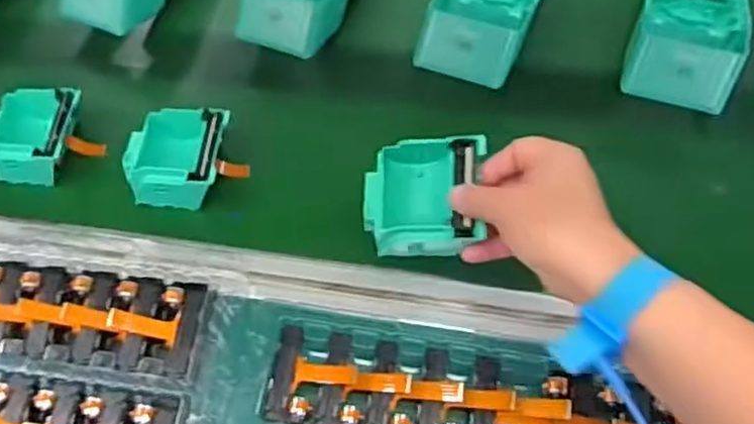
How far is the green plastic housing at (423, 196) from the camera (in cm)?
47.0
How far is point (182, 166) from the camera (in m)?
0.515
